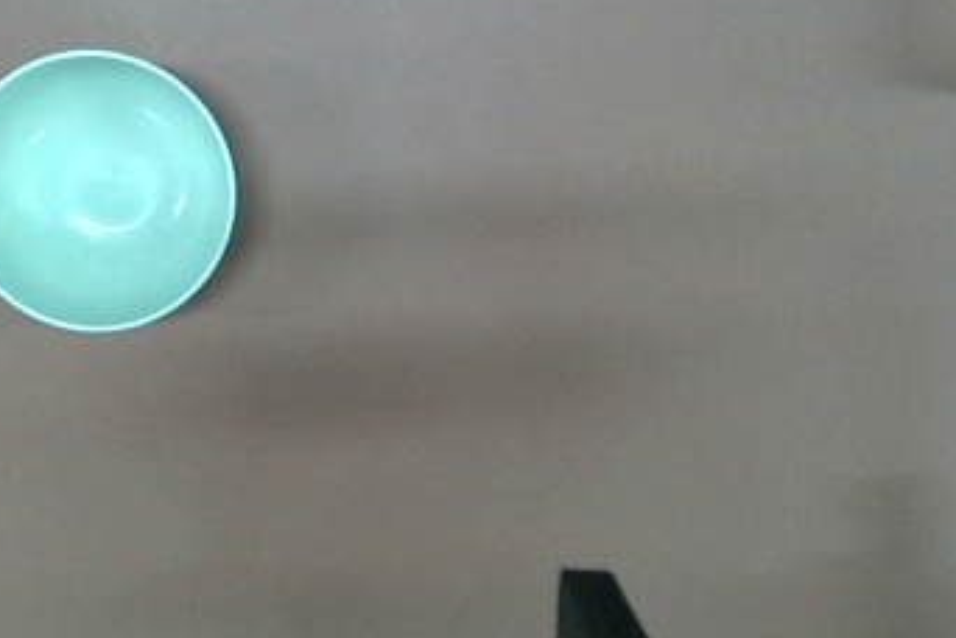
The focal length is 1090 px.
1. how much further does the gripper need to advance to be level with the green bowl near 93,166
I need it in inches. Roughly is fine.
about 16 inches
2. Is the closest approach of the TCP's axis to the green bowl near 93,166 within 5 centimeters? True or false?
false
